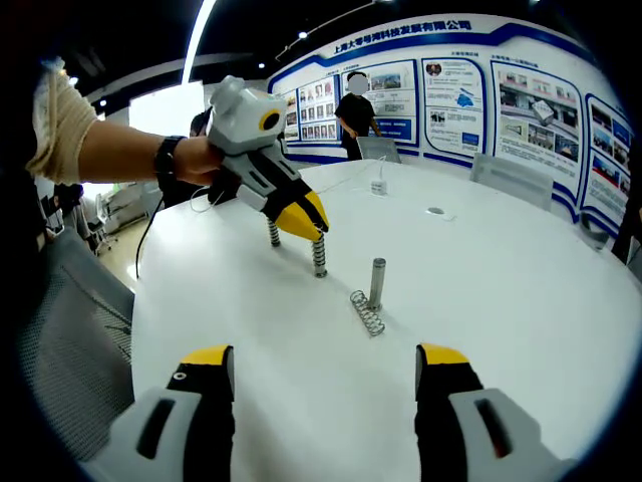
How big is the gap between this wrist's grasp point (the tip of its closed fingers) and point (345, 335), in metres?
0.060

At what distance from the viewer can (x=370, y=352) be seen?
0.162 meters

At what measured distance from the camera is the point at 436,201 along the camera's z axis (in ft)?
1.627

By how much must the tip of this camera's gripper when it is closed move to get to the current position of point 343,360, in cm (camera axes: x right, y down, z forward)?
(1.1, 3.2, 3.2)

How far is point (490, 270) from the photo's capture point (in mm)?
239

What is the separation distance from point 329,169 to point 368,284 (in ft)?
2.500

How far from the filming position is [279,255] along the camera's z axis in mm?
305

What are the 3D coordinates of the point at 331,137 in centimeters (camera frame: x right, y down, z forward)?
(9.5, -170.5, 293.5)

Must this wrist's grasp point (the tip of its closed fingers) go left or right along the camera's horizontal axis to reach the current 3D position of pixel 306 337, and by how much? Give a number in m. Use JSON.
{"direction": "left", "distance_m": 0.021}

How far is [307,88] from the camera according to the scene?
2841mm

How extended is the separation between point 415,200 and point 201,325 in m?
0.522

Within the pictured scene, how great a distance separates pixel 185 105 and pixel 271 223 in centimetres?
457.8

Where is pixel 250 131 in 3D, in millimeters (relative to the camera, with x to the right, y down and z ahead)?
(-73, -114, 175)

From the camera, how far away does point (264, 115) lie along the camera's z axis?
0.557 feet

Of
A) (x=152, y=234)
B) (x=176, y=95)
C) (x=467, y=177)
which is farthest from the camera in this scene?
(x=176, y=95)

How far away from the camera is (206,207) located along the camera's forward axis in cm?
55.4

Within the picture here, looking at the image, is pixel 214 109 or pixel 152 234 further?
pixel 152 234

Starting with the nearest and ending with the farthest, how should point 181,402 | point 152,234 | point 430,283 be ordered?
point 181,402
point 430,283
point 152,234

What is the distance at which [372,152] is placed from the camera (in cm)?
152.9

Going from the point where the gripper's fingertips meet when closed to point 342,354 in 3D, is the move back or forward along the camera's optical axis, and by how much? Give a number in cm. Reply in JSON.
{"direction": "forward", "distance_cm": 3.7}

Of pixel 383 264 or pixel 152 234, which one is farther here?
pixel 152 234

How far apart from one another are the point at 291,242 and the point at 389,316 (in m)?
0.200

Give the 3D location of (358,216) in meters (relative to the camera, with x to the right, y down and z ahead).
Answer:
(0.066, -0.063, 0.415)

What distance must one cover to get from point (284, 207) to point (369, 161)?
108.1 centimetres

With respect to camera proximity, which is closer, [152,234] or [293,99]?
[152,234]

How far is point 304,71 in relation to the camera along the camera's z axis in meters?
2.695

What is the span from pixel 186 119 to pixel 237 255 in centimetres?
447.2
